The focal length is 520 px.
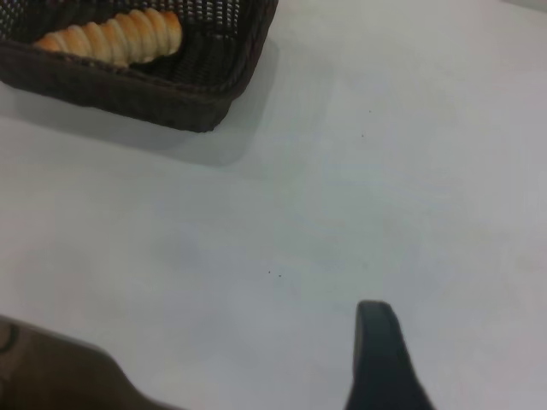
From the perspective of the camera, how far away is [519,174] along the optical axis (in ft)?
1.768

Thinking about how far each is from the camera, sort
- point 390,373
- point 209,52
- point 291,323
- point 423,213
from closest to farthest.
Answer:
point 390,373 < point 291,323 < point 423,213 < point 209,52

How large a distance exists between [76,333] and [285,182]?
23.2cm

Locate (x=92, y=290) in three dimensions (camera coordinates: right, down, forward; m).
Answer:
(-0.148, 0.069, 0.440)

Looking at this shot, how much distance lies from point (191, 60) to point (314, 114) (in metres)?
0.151

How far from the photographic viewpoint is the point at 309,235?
48.3cm

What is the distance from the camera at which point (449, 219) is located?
50.4cm

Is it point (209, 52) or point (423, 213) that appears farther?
point (209, 52)

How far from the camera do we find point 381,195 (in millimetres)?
513

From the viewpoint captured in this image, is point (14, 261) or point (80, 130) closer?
point (14, 261)

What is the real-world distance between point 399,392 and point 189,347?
35.6 cm

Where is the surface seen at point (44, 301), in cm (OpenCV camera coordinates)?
(-18.5, 7.6, 43.3)

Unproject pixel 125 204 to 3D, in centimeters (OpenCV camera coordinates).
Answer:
(-13.4, -0.5, 48.6)

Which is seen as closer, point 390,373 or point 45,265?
point 390,373

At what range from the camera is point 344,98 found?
1.887ft

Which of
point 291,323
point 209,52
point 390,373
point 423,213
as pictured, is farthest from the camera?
point 209,52

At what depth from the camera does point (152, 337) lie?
16.72 inches

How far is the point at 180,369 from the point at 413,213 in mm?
259

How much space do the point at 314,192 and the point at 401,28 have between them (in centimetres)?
27.1

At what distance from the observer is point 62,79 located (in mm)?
472

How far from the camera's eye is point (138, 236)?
1.542 ft

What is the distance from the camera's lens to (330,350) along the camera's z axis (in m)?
0.429

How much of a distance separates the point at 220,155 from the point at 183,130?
0.047 meters
